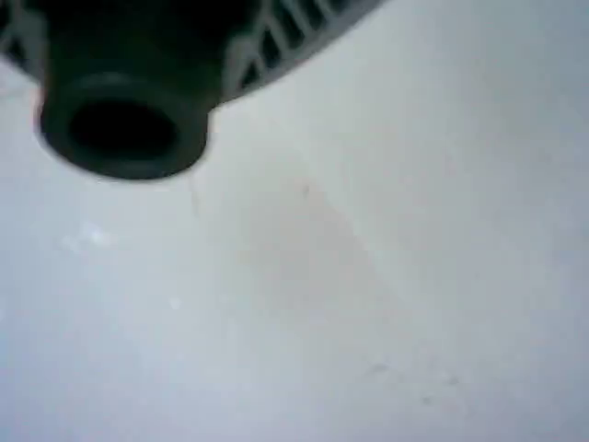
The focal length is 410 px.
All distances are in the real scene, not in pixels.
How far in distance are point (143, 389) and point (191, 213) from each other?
116 millimetres

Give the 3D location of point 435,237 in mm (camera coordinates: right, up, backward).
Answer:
(70, -8, -220)

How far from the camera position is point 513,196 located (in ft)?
0.695

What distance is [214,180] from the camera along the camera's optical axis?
0.236 metres

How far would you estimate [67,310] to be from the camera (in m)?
0.261

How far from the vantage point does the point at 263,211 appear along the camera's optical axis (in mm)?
234

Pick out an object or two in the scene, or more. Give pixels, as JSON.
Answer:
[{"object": "sleeve", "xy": [124, 129]}]

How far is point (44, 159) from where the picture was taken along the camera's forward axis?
9.96 inches

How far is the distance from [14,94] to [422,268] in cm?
26.2

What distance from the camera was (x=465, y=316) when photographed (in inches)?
8.74

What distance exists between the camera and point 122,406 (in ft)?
0.857

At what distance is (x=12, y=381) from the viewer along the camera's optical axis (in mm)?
274

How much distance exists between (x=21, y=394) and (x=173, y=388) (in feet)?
0.362

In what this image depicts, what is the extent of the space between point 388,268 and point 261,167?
0.294 ft

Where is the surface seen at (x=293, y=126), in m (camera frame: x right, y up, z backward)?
(-0.006, 0.052, -0.226)
